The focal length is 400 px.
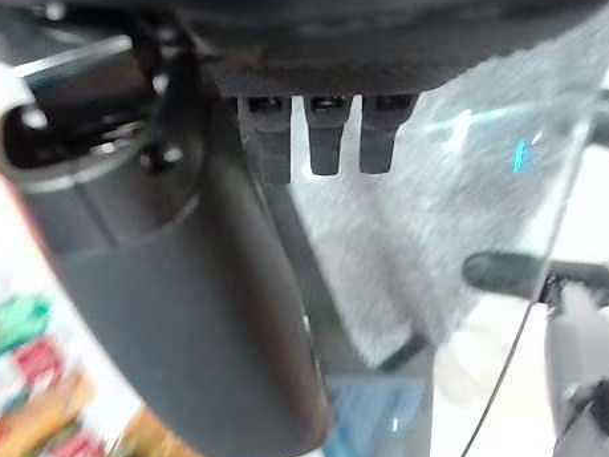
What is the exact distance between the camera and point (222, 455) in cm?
8.0

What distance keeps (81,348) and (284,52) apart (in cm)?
55.7

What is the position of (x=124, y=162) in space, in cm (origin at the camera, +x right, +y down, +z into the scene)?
(-2.0, -0.7, 4.1)

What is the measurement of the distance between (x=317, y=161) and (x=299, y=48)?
129mm

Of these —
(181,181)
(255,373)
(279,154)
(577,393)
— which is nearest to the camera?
(181,181)

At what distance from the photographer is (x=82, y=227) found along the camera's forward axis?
0.044 metres

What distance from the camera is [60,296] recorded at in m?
0.514

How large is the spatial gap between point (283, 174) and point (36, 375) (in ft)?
1.489

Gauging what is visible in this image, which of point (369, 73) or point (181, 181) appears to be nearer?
point (181, 181)

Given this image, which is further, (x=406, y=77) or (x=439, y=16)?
(x=406, y=77)

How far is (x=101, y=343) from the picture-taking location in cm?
6.0

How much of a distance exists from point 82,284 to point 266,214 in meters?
0.028

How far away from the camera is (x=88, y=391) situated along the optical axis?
20.00 inches

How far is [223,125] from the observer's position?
5.5cm

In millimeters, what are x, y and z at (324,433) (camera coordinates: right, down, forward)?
(4, 44, 89)

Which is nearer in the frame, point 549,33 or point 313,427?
point 549,33

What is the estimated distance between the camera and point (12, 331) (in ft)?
1.523

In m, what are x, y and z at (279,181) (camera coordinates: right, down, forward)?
(-0.012, -0.021, 0.173)

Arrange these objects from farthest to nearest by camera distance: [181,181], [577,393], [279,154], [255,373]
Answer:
[577,393] → [279,154] → [255,373] → [181,181]

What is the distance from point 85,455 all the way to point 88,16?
56.5 centimetres

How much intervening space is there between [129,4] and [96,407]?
1.939ft

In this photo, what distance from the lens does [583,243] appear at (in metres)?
0.606

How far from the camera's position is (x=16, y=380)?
43.6cm
